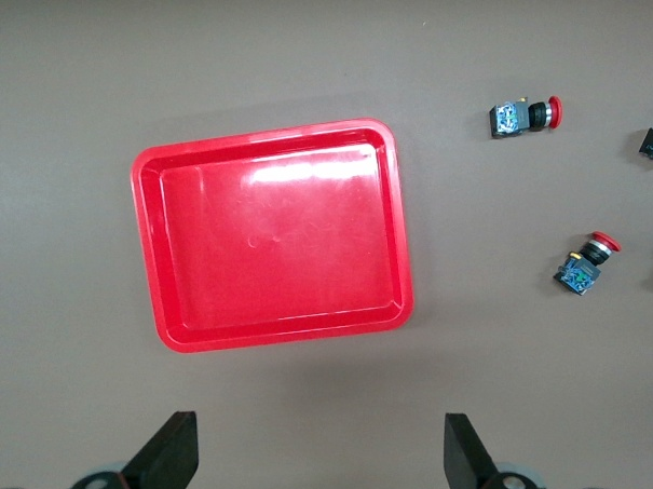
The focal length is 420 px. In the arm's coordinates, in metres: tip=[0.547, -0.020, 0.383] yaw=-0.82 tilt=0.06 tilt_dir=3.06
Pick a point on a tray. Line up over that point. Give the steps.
Tray: at (274, 242)
Spot straight below the gripper: (353, 273)
Error right in the image: about -0.103 m
Error up in the image: about 0.043 m
Image right, in the arm's axes = (cos(yaw), sin(yaw)) = (cos(-0.82), sin(-0.82)) = (0.682, -0.731)
Image up, in the arm's axes = (-sin(yaw), cos(yaw)) = (0.731, 0.682)
Move = error right * image right + error up * image up = -0.103 * (0.682, -0.731) + 0.043 * (0.731, 0.682) = (-0.039, 0.105) m
Goal = tip + move = (0.547, -0.020) + (-0.039, 0.105) = (0.508, 0.085) m
Distance to move = sqrt((-0.039)^2 + 0.105^2) = 0.112 m
Already lined up (within 0.02 m)? 0.112 >= 0.02, so no
